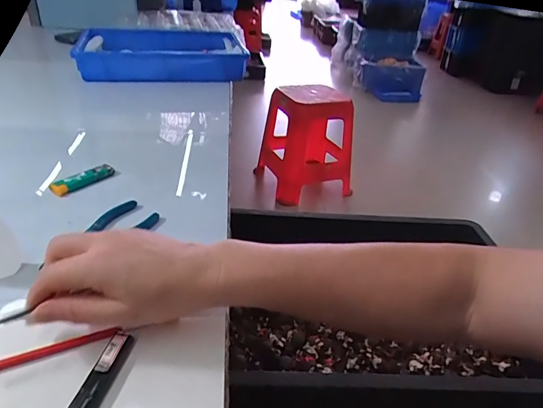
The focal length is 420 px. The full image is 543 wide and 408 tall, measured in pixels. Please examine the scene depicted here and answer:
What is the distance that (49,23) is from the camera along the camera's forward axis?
1286 mm

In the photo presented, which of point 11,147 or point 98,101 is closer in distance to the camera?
point 11,147

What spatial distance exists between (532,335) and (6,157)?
0.61 meters

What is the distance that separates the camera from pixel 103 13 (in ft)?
4.04

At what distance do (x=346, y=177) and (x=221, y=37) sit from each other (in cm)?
135.6

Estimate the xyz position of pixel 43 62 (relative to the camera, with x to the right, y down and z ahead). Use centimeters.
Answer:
(-67.8, -41.9, 123.6)

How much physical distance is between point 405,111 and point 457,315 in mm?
2163

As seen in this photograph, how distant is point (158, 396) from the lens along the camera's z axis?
0.29 m

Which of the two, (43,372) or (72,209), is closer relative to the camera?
(43,372)

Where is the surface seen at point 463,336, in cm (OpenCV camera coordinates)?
(15.1, 10.4, 32.7)

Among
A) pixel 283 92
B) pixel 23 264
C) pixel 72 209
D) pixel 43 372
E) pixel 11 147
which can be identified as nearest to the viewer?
pixel 43 372

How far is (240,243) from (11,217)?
0.28 m

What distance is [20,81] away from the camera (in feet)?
3.86

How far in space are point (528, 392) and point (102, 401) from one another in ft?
1.66

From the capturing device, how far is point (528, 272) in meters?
0.28

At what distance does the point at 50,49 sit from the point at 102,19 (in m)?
0.19

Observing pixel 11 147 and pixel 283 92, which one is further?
pixel 283 92

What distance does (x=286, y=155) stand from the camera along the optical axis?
203.5cm

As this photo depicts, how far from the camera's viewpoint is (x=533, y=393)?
1.694 feet

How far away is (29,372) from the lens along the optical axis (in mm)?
290

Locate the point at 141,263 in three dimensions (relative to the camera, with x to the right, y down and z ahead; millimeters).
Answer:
(-89, 40, 285)

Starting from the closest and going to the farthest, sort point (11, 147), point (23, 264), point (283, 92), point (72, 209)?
point (23, 264) < point (72, 209) < point (11, 147) < point (283, 92)

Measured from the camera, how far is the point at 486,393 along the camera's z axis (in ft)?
1.69
